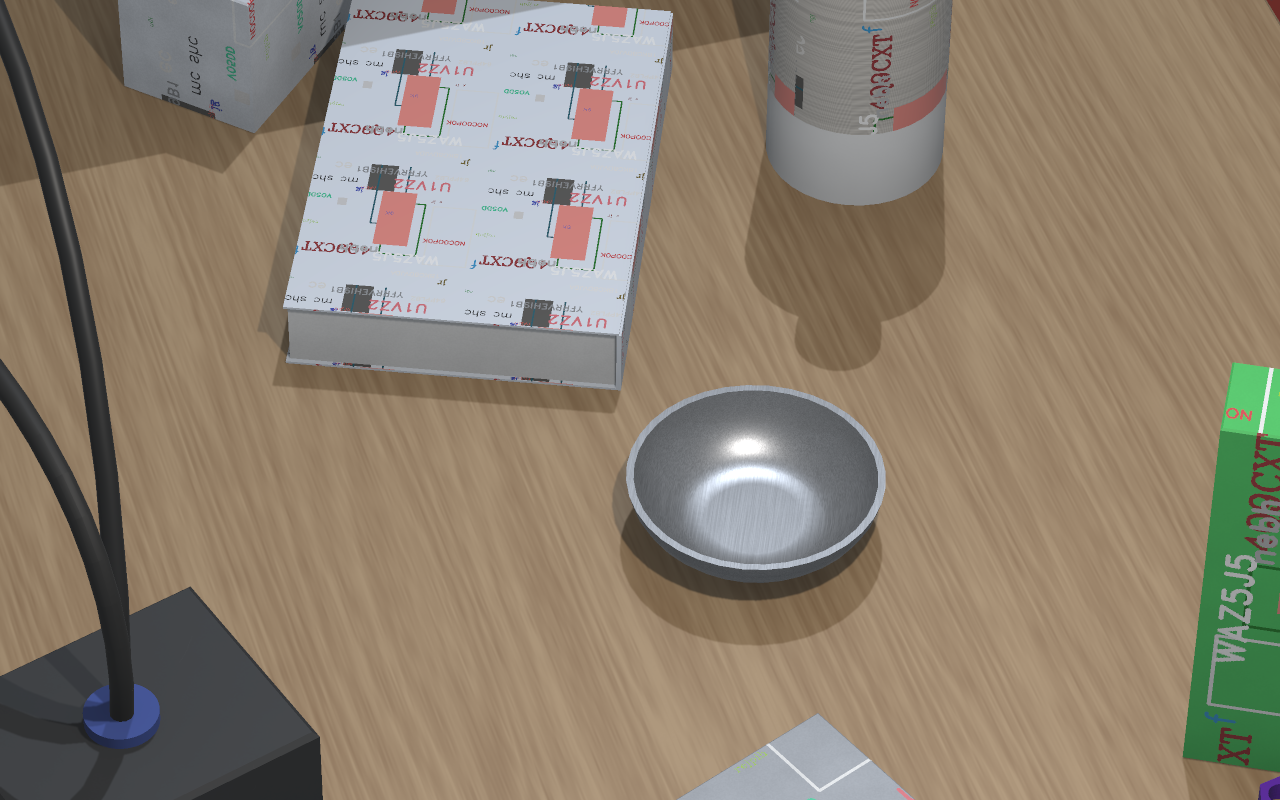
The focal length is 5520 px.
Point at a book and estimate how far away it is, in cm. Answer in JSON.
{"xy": [482, 191], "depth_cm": 229.5}
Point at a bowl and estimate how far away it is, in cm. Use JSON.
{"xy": [755, 482], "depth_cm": 221.5}
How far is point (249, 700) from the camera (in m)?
1.981
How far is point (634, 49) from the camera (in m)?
2.360
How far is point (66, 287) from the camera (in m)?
1.935
